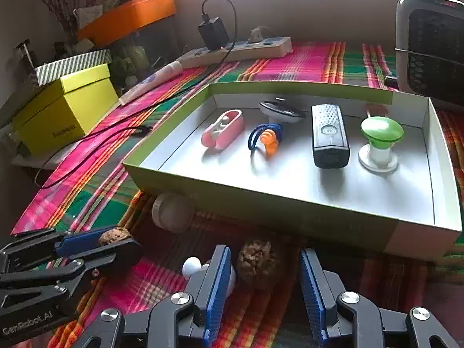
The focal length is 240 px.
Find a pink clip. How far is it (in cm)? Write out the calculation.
Pixel: (228, 127)
Endpoints: (207, 147), (241, 113)
Span in pixels = sqrt((241 - 207)^2 + (147 - 113)^2) = 48 px
Physical span: about 4.6 cm
Depth = focal length * physical span / span in pixels = 240 * 4.6 / 48 = 23.0 cm
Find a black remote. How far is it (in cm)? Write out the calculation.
Pixel: (330, 145)
Endpoints: (312, 136), (346, 135)
Span in pixels = sqrt((346 - 312)^2 + (136 - 135)^2) = 34 px
Physical span: about 2.5 cm
Depth = focal length * physical span / span in pixels = 240 * 2.5 / 34 = 17.6 cm
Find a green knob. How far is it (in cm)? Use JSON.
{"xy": [382, 131], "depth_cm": 15.2}
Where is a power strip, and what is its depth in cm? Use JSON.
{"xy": [273, 46], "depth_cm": 38.3}
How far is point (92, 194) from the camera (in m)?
0.227
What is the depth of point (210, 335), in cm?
6.7
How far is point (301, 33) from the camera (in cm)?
48.3
